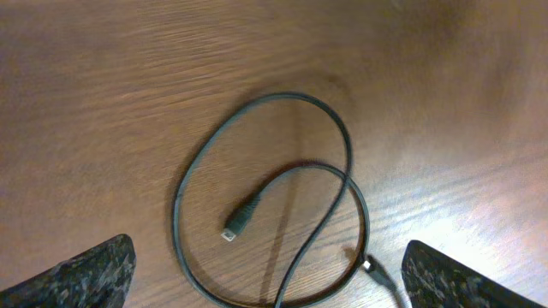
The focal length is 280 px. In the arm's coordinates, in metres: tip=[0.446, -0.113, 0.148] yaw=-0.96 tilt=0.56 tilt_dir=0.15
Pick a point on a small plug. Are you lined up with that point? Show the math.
Small plug: at (241, 216)
Where the gripper would land: (226, 198)
Offset right in the image ≈ 0.013 m
Offset up in the image ≈ -0.016 m
Image right, in the arm's axes = (cos(yaw), sin(yaw)) = (cos(-0.96), sin(-0.96)) = (0.574, -0.819)
Image up, in the arm's axes = (-sin(yaw), cos(yaw)) = (0.819, 0.574)
Move = offset right · image right + offset up · image up = 0.013 · (0.574, -0.819) + (-0.016) · (0.819, 0.574) = (-0.006, -0.020) m
Target = tip + move = (0.446, -0.113) + (-0.006, -0.020) = (0.440, -0.133) m
Length of the move = √((-0.006)² + (-0.020)²) = 0.021 m
Lined up (within 0.02 m)? 0.021 ≥ 0.02, so no
